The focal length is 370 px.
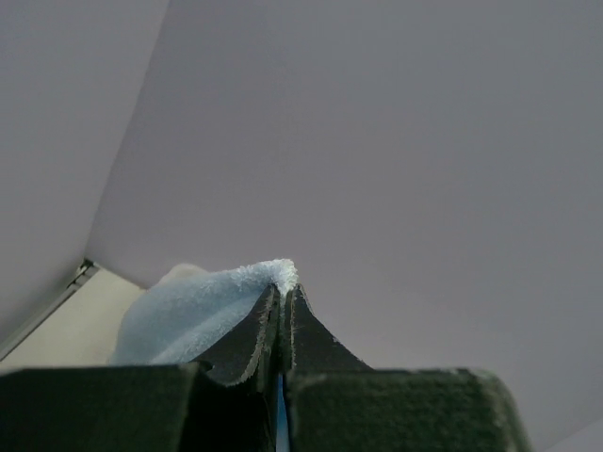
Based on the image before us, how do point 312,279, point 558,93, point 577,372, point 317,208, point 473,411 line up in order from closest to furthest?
1. point 473,411
2. point 558,93
3. point 317,208
4. point 312,279
5. point 577,372

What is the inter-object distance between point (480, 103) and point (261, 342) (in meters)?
0.564

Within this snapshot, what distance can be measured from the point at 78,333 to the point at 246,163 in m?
0.410

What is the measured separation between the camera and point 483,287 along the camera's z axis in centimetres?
70.8

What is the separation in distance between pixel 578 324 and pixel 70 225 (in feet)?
3.204

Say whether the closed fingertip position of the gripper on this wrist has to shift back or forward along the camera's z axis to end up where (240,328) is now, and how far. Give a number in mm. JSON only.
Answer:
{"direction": "back", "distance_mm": 50}

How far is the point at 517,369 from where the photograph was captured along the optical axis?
2.641ft

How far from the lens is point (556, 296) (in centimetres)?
70.2

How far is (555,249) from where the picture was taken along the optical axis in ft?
2.136

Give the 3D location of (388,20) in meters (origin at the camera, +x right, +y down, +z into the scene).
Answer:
(0.110, -0.284, 0.495)

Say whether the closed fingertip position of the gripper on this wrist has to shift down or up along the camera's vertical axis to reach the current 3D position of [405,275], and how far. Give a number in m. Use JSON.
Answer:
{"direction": "down", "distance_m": 0.065}

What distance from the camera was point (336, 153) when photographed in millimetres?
604

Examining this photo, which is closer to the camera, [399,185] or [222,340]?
[222,340]

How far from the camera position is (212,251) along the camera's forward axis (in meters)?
0.731

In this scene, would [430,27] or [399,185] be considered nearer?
[430,27]

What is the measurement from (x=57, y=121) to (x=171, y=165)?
0.742ft

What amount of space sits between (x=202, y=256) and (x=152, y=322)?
54.3 cm

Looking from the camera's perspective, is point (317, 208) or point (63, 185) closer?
point (63, 185)

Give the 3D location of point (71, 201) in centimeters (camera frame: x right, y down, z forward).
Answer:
(-37.1, -4.4, 57.1)

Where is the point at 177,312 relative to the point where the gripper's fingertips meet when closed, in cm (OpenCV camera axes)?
(-6.3, 2.1, 5.1)

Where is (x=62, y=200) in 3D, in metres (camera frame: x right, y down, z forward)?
(-0.368, -0.044, 0.546)

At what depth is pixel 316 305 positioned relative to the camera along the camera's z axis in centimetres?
77.1

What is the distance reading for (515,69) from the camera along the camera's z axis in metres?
0.508

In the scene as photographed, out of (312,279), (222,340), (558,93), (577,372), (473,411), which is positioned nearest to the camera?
(473,411)

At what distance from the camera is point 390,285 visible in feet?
2.386

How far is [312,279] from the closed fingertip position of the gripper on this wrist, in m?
0.595

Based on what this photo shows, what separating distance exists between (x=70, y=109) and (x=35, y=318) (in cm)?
38.4
